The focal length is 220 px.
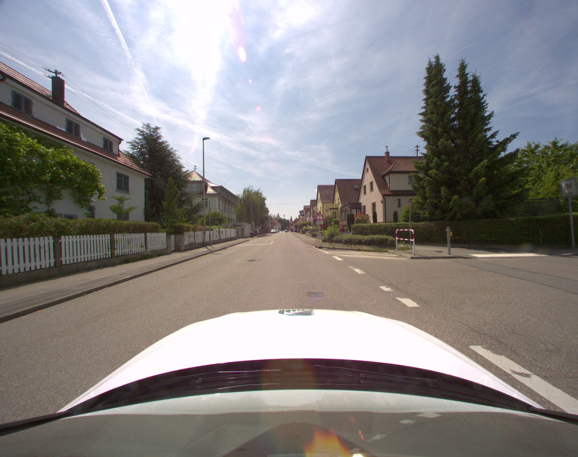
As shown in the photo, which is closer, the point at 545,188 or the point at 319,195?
the point at 545,188

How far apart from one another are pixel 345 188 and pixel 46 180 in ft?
136

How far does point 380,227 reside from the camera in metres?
18.6

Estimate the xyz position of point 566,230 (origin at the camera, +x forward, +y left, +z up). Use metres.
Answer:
(10.93, -13.80, -0.17)

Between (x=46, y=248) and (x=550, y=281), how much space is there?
1478 cm

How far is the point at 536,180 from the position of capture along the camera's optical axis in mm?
16718

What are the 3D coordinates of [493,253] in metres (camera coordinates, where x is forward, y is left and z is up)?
(10.37, -9.61, -1.23)

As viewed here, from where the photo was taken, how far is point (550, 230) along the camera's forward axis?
11.1m

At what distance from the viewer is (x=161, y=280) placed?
6.93m

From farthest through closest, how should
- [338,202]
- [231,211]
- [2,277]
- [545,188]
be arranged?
[231,211]
[338,202]
[545,188]
[2,277]

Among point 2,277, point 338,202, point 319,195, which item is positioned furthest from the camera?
point 319,195

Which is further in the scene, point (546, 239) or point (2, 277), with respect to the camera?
point (546, 239)

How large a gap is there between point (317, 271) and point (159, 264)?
714 centimetres

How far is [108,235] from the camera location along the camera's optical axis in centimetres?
966

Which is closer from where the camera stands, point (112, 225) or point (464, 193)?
point (112, 225)

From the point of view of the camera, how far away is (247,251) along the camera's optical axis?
49.2 feet

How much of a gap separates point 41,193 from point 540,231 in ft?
82.9

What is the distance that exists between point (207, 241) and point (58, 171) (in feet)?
37.2

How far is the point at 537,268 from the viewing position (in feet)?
23.2

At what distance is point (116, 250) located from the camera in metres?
10.0

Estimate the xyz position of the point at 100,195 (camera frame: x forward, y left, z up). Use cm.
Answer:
(1343, 1198, 196)

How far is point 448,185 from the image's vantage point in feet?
47.4

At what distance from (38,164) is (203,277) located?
11.0 meters
